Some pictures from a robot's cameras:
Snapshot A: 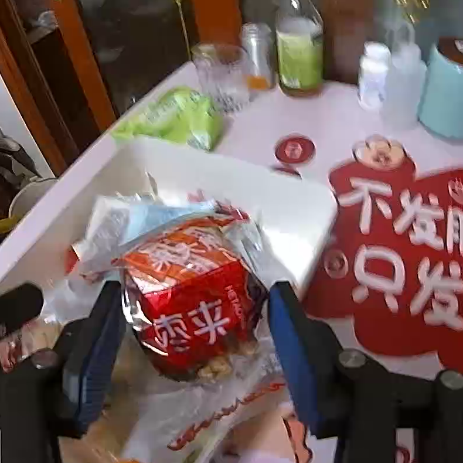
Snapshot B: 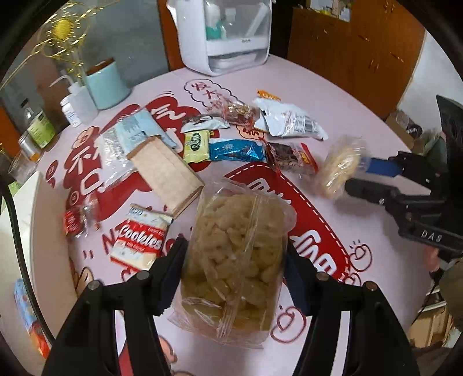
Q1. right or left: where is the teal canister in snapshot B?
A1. left

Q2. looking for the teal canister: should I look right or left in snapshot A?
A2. right

